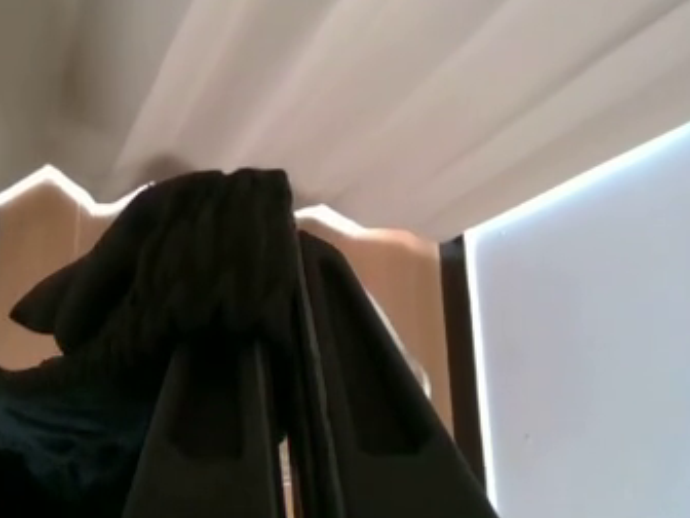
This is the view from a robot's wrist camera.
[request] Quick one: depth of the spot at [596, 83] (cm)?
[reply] 102.4 cm.
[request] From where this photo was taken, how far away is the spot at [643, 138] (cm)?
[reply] I'd estimate 120.6 cm.
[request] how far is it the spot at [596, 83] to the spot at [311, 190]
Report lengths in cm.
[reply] ~56.3 cm
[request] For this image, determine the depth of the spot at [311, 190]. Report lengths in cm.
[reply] Looks like 137.8 cm.
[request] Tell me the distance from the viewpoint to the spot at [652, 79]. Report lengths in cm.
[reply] Close to 102.3 cm.
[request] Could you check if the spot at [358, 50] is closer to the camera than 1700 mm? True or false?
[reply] true
